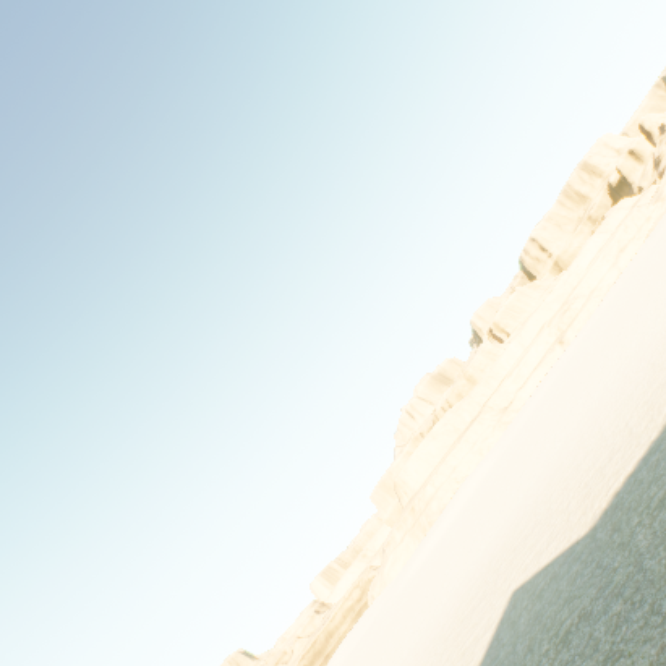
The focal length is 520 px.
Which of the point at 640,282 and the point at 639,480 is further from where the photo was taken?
the point at 640,282

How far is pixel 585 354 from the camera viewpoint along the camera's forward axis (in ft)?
164

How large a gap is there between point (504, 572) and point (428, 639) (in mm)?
7885

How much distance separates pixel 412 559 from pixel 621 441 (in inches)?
2111

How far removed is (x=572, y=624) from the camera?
36.2 feet

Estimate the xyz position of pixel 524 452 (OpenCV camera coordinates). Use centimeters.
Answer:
(1597, 999, 4113)

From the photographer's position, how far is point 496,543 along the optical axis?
84.2ft

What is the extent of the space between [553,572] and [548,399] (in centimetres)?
4235

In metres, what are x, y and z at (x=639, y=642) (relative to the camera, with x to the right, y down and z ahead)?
(5.27, 5.31, 8.21)

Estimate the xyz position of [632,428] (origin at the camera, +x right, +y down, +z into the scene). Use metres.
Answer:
(10.59, 3.39, 17.23)

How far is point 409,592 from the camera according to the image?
164 ft

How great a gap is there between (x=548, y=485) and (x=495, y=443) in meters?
55.3

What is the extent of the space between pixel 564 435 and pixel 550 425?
31.0ft

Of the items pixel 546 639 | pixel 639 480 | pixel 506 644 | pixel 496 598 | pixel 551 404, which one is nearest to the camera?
pixel 546 639

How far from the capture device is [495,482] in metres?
46.4

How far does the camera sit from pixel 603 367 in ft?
109

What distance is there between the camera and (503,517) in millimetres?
29189

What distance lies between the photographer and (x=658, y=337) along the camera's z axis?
23503 mm

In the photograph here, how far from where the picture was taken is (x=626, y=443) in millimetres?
16746

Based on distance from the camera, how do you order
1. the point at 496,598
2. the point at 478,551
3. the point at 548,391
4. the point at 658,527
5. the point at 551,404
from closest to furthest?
the point at 658,527 < the point at 496,598 < the point at 478,551 < the point at 551,404 < the point at 548,391

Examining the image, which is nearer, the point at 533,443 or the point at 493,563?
the point at 493,563

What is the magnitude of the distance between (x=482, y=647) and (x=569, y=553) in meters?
4.59

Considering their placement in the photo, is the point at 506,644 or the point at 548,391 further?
the point at 548,391
